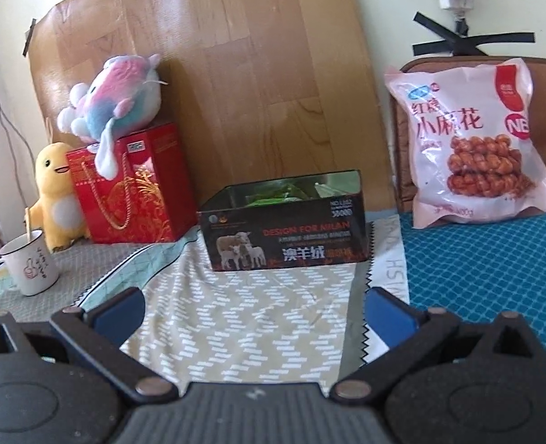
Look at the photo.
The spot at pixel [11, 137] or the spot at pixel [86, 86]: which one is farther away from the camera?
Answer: The spot at pixel [11, 137]
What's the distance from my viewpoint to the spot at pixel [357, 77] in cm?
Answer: 44 cm
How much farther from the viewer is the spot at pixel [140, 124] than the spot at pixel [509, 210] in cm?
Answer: 15 cm
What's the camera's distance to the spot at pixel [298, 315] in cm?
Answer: 30 cm
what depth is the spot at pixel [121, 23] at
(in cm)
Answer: 51 cm
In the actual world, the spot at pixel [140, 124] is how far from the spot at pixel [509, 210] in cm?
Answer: 54 cm
